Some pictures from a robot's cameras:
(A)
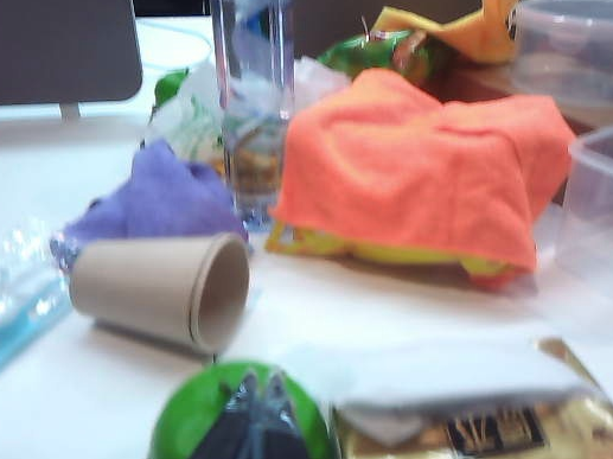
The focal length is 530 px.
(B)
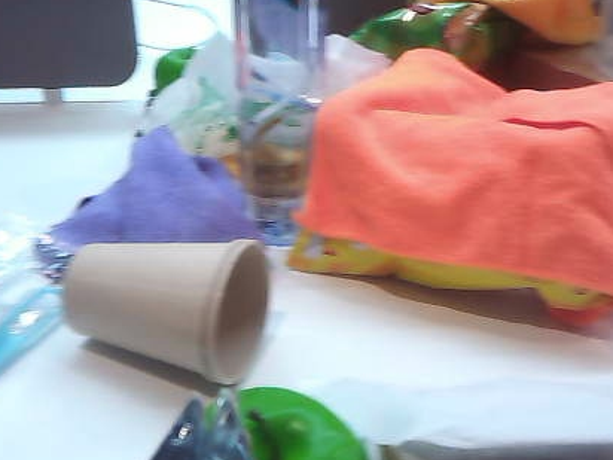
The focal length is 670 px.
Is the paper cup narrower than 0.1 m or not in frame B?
Yes
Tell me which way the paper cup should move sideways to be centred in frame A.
Right
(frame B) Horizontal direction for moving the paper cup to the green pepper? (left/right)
Right
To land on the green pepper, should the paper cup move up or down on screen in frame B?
Down
